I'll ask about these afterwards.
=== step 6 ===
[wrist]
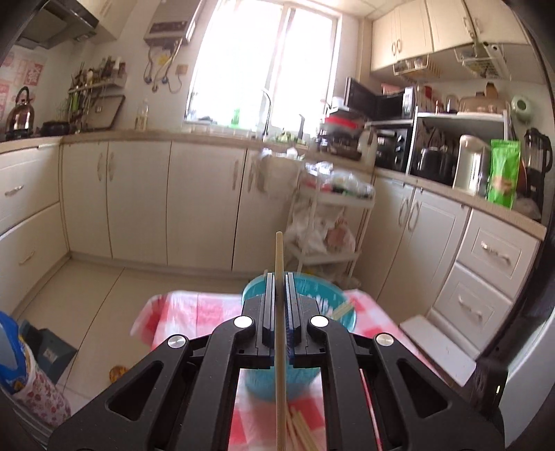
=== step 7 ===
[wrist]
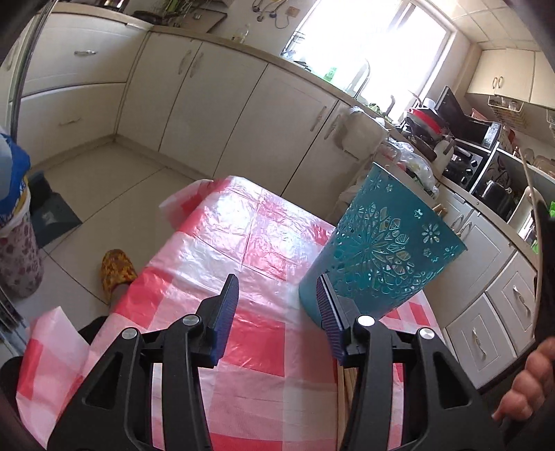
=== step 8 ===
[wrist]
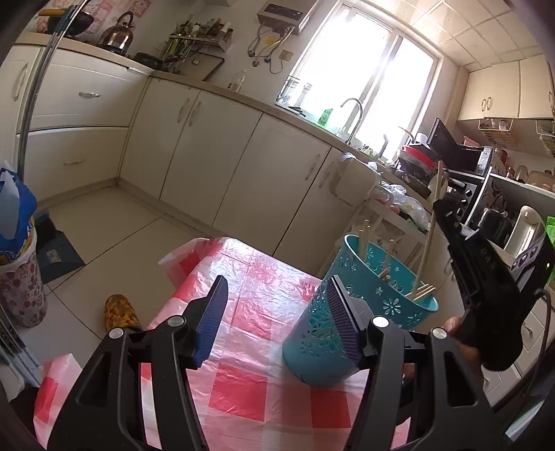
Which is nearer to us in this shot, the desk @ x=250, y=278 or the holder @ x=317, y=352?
holder
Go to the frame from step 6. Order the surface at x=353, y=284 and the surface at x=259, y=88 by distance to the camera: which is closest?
surface at x=353, y=284
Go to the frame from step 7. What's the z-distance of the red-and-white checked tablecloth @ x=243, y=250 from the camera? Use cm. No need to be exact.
24
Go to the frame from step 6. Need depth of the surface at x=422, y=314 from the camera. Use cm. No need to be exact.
73
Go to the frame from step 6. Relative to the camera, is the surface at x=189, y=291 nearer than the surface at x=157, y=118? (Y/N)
Y
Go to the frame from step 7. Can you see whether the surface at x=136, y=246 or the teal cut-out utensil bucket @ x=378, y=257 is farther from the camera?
surface at x=136, y=246
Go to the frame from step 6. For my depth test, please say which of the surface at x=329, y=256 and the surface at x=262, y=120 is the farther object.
surface at x=262, y=120
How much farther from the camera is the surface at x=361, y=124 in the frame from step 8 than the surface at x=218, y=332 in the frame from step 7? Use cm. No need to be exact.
138
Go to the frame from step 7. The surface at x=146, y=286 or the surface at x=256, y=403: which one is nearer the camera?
surface at x=256, y=403
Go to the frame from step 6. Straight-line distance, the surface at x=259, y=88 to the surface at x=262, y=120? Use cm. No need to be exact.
26
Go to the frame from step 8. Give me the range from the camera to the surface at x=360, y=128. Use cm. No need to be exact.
147
